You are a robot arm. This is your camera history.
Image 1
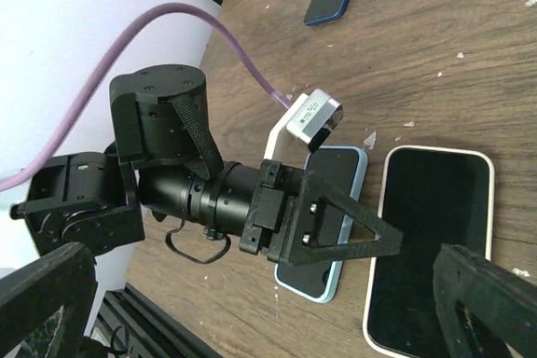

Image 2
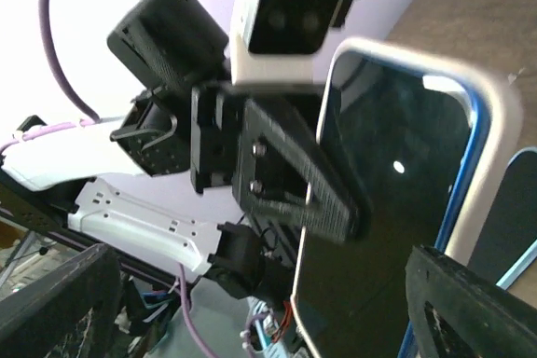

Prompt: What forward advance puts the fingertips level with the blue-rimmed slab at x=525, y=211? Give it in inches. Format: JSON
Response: {"estimate_in": 8.0}

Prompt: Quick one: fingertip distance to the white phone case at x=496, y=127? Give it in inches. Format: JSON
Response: {"estimate_in": 2.7}

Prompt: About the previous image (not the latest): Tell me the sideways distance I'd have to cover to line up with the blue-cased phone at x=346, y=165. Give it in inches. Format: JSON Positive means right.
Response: {"right_in": 3.3}

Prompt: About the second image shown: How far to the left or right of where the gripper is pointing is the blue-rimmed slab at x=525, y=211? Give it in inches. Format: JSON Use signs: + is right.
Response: {"right_in": 9.6}

